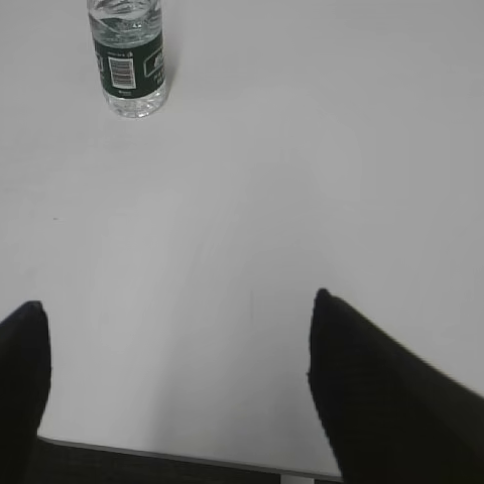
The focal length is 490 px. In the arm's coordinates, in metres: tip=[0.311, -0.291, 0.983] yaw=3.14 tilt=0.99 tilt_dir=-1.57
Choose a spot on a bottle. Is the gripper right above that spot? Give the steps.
Bottle: at (128, 58)
Where the gripper would land: (178, 456)
Offset right in the picture ≈ -0.037 m
Offset up in the picture ≈ 0.297 m
Picture right, in the arm's axes = (cos(yaw), sin(yaw)) = (cos(3.14), sin(3.14)) = (-1.000, 0.002)
Picture up, in the arm's axes = (-sin(yaw), cos(yaw)) = (-0.002, -1.000)
Move = offset right * picture right + offset up * picture up = -0.037 * (-1.000, 0.002) + 0.297 * (-0.002, -1.000) = (0.036, -0.297) m
New position = tip + move = (0.311, -0.291) + (0.036, -0.297) = (0.347, -0.588) m
Distance to move = sqrt(0.036^2 + (-0.297)^2) = 0.299 m
Lined up (within 0.02 m)? 0.299 >= 0.02, so no
